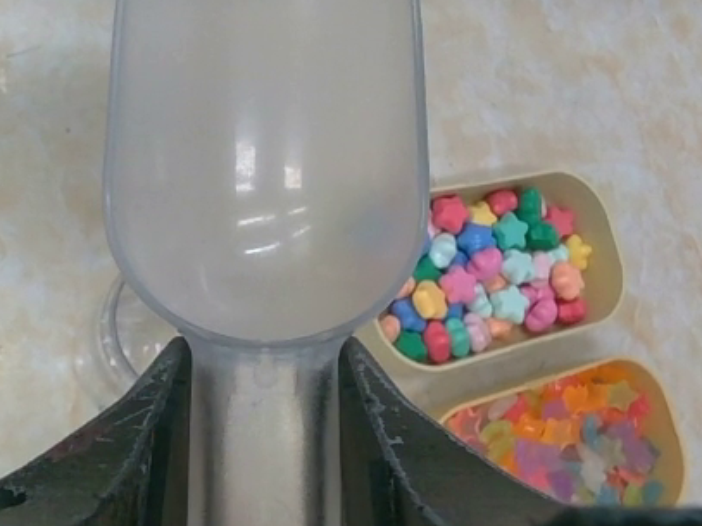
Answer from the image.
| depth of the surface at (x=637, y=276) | 0.557 metres. |
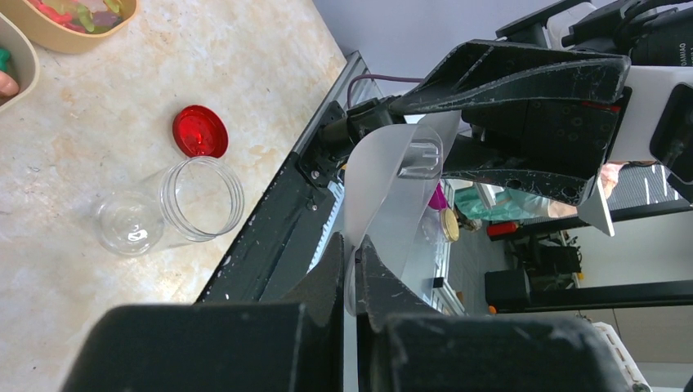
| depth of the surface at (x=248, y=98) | 0.488 metres. |
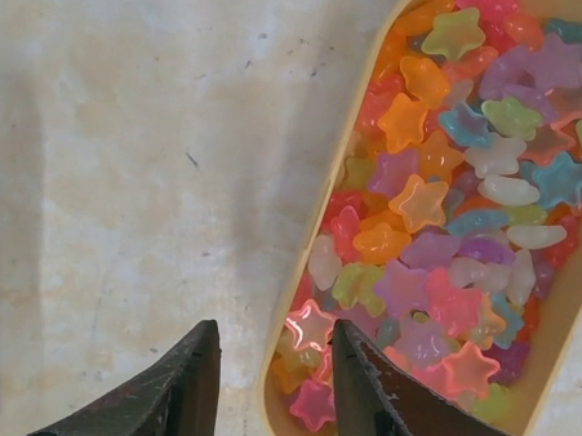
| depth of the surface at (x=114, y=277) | 0.238 metres. |
